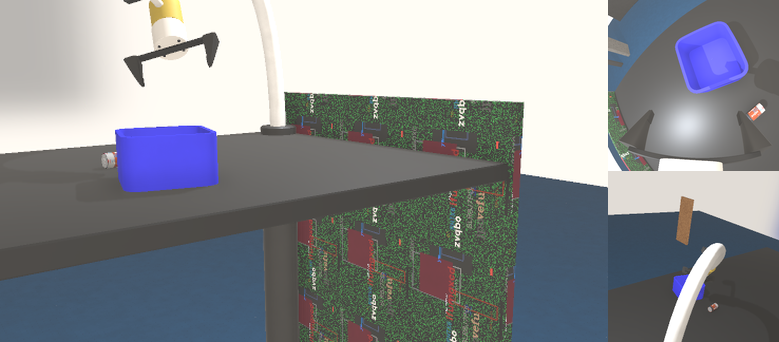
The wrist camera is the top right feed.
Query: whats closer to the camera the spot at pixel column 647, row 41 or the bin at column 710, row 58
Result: The bin at column 710, row 58 is closest.
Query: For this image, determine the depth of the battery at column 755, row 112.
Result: Looks like 20.0 centimeters.
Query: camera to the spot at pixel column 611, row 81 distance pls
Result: Close to 194.9 centimeters.
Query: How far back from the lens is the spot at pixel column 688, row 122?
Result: I'd estimate 28.5 centimeters.
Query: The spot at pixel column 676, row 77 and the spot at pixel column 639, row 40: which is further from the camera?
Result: Probably the spot at pixel column 639, row 40.
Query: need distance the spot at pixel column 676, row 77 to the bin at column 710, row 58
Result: roughly 11.6 centimeters
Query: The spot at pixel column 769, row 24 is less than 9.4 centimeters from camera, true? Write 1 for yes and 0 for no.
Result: 0
